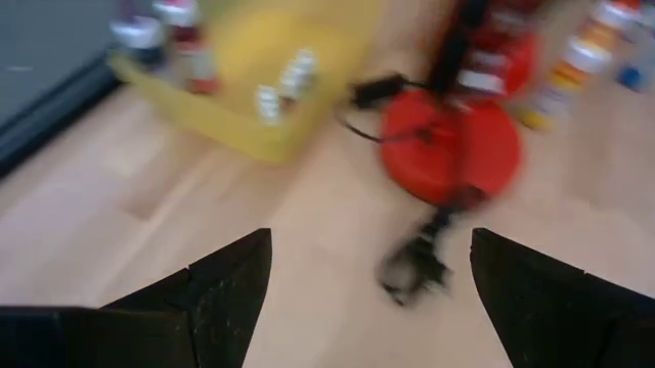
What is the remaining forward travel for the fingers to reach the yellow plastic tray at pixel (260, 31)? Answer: About 41 centimeters.
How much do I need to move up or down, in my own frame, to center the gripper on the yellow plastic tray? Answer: 10 centimeters up in the wrist view.
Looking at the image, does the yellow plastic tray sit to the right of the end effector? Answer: No
